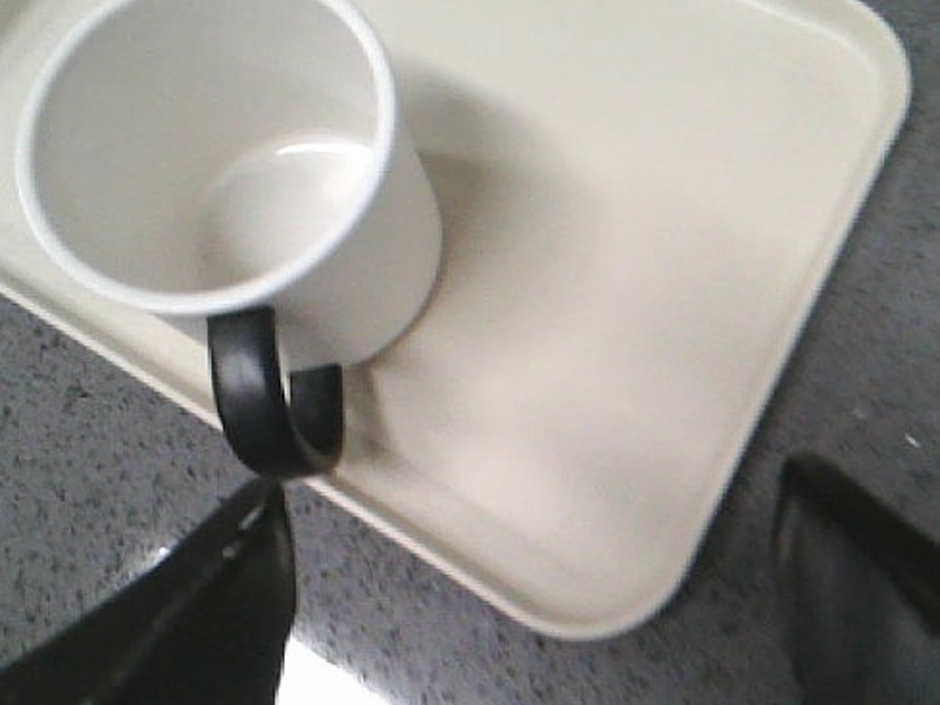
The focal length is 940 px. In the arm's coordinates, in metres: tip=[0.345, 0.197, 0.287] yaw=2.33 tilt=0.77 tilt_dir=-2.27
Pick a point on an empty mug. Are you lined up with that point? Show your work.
Empty mug: pixel (233, 158)
Going straight down, the gripper lands at: (613, 618)
Gap right in the picture ≈ -0.120 m
Gap up in the picture ≈ 0.151 m
Picture right, in the arm's axes = (cos(yaw), sin(yaw)) = (cos(2.33), sin(2.33)) = (-0.688, 0.725)
Picture up, in the arm's axes = (-sin(yaw), cos(yaw)) = (-0.725, -0.688)
Move = gap right × picture right + gap up × picture up = -0.120 × (-0.688, 0.725) + 0.151 × (-0.725, -0.688) = (-0.027, -0.191) m
Target = tip + move = (0.345, 0.197) + (-0.027, -0.191) = (0.318, 0.006) m
Length of the move = √((-0.027)² + (-0.191)²) = 0.193 m
Lined up (within 0.02 m)? 0.193 ≥ 0.02, so no
